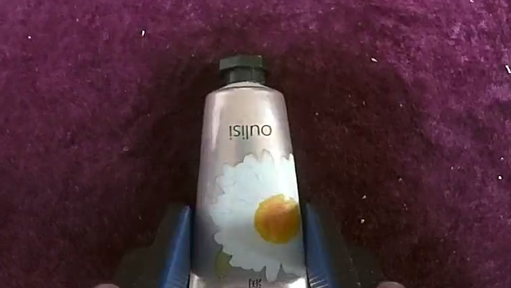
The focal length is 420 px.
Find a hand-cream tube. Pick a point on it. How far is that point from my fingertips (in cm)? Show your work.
Where the fingertips would meet: at (248, 220), depth ≈ 12.9 cm
Hand-cream tube: at (249, 278), depth ≈ 10.2 cm
Forward = object depth - fingertip depth = 10.2 - 12.9 = -2.7 cm
Right of the fingertips ≈ 0.0 cm
Down from the fingertips ≈ 0.8 cm
Distance = √(forward² + right² + down²) = √((-2.7)² + 0.0² + 0.8²) = 2.8 cm
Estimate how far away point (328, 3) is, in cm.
15.7
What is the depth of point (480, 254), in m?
0.119
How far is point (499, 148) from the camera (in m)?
0.131
